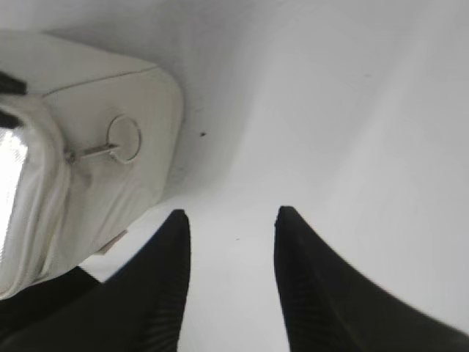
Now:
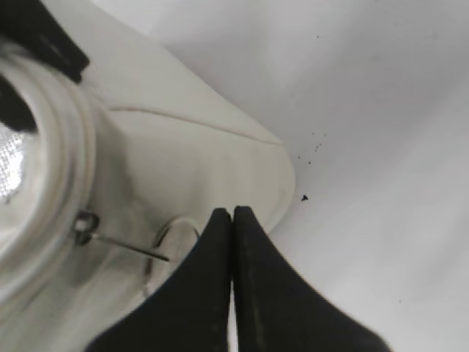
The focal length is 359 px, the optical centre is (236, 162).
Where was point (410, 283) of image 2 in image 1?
[284, 182]
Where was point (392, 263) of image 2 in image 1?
[273, 173]
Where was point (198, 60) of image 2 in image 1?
[117, 45]
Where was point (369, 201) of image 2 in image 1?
[255, 138]
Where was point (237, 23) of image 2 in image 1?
[139, 10]
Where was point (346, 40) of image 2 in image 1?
[221, 23]
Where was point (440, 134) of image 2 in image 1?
[288, 89]
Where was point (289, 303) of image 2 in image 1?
on the gripper
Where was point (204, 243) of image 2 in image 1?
on the gripper
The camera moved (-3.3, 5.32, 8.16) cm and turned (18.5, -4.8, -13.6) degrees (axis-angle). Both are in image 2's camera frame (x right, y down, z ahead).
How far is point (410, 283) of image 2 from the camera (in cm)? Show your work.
In image 1: (284, 182)
Lens distortion: small
With the camera's turn undone = (284, 182) rotated by (-18.5, 4.8, 13.6) degrees = (299, 321)
Shift in x = 299 − 410 = -111 px
Pixels from centre = 299 − 236 = 63 px
Depth = (focal length × move right − pixels from centre × move ahead) ÷ shift = (359 × (-3.3) − 63 × 8.16) ÷ (-111) = (-1184.7 − 514.08) ÷ (-111) = -1698.78 ÷ (-111) = 15.3 cm
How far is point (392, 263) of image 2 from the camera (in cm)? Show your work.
In image 1: (273, 173)
Lens distortion: small
With the camera's turn undone = (273, 173) rotated by (-18.5, 4.8, 13.6) degrees = (289, 308)
Shift in x = 289 − 392 = -103 px
Pixels from centre = 289 − 236 = 53 px
Depth = (focal length × move right − pixels from centre × move ahead) ÷ shift = (359 × (-3.3) − 53 × 8.16) ÷ (-103) = (-1184.7 − 432.48) ÷ (-103) = -1617.18 ÷ (-103) = 15.7 cm
